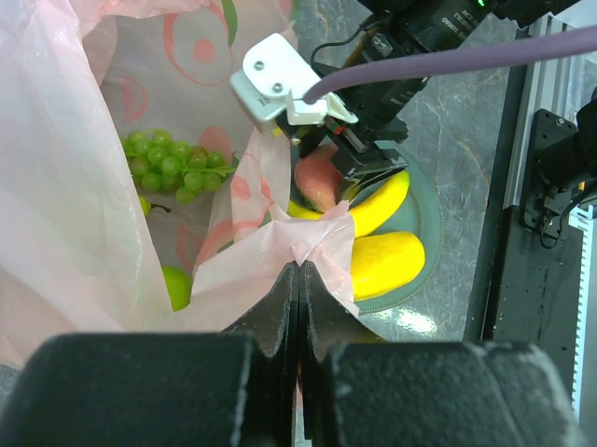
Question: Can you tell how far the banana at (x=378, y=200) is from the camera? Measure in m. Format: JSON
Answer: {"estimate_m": 0.405}

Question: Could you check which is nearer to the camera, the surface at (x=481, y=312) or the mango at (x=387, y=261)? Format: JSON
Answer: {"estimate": "mango at (x=387, y=261)"}

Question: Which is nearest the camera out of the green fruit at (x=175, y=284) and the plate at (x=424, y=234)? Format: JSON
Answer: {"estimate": "green fruit"}

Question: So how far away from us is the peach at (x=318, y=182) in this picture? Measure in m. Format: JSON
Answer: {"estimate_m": 0.336}

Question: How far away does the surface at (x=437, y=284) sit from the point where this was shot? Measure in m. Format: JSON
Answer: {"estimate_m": 0.435}

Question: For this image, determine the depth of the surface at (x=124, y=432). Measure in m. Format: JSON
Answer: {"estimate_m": 0.028}

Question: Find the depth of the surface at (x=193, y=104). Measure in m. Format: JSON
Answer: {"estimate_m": 0.409}

